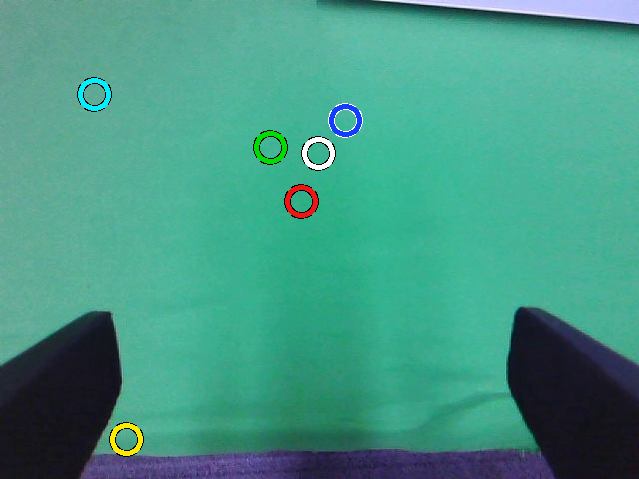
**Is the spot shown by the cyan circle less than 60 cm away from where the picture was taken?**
Yep.

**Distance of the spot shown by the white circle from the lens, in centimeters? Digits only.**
37.3

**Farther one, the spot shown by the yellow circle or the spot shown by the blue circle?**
spot shown by the blue circle

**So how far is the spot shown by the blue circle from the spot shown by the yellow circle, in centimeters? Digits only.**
26.5

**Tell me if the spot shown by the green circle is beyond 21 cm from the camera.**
Yep.

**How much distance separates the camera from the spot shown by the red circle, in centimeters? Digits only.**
35.9

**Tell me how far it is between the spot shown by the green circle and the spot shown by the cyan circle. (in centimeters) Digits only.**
13.7

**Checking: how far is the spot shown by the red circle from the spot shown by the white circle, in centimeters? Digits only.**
4.1

